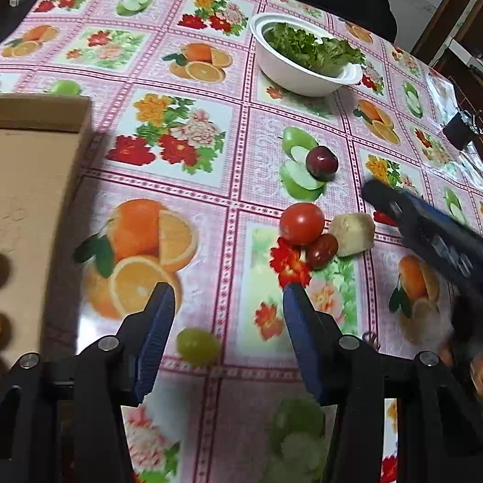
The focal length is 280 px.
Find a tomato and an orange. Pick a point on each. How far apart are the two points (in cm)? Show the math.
Tomato: at (301, 222), depth ≈ 18.9 cm
Orange: at (177, 235), depth ≈ 19.0 cm
Gap in the image plane ≈ 8.5 cm
Depth gap = 19.0 − 18.9 = 0.1 cm
Straight-line distance = √(gap in the image plane² + depth gap²) = √(8.5² + 0.1²) = 8.5 cm
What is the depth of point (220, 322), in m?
0.168
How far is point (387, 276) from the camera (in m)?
0.214
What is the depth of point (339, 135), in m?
0.287
